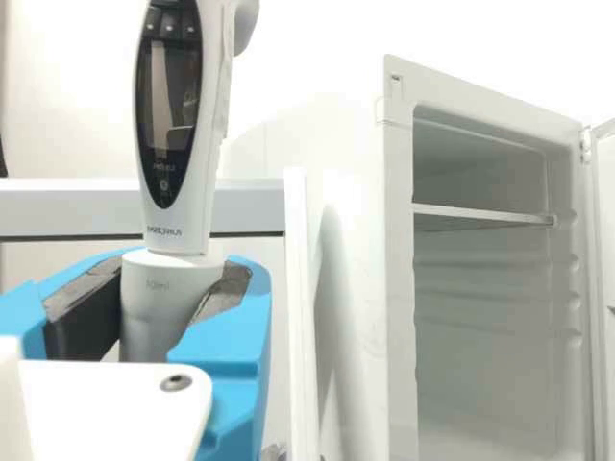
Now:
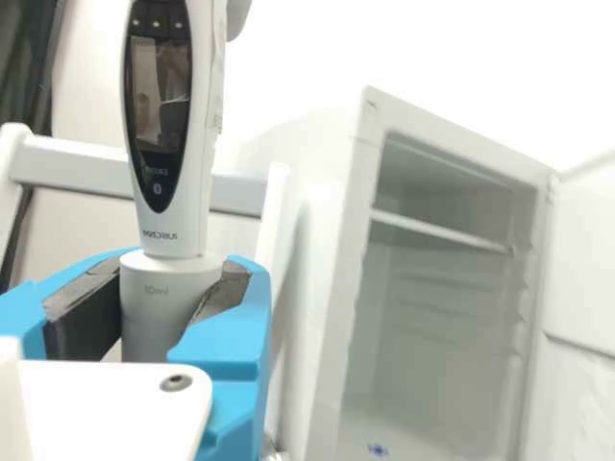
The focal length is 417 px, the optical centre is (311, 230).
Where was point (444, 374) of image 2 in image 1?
[494, 365]
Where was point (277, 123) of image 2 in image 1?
[271, 119]
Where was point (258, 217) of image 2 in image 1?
[283, 232]
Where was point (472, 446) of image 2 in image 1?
[541, 440]
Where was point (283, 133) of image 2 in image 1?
[283, 130]
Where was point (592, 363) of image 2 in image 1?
out of view
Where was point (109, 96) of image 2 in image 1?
[65, 120]
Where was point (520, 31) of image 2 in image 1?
out of view
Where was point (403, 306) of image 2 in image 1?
[431, 298]
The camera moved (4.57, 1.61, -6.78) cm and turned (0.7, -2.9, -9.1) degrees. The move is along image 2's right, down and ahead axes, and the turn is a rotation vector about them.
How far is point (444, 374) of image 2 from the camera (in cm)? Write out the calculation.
Match in image 1: (494, 365)
Lens distortion: small
Corrected for the turn = (494, 365) rotated by (-0.7, 2.9, 9.1) degrees = (496, 404)
Disparity in x = 496 - 444 = 52 px
Pixels from centre = 496 - 311 = 185 px
Depth = (focal length * move right - pixels from centre * move ahead) / disparity = (417 * 4.57 - 185 * (-6.78)) / 52 = (1905.69 - (-1254.3)) / 52 = 3159.99 / 52 = 60.8 cm
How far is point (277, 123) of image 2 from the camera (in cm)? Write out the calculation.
Match in image 1: (271, 119)
Lens distortion: small
Corrected for the turn = (271, 119) rotated by (-0.7, 2.9, 9.1) degrees = (310, 121)
Disparity in x = 310 - 277 = 33 px
Pixels from centre = 310 - 311 = -1 px
Depth = (focal length * move right - pixels from centre * move ahead) / disparity = (417 * 4.57 - (-1) * (-6.78)) / 33 = (1905.69 - 6.78) / 33 = 1898.91 / 33 = 57.5 cm
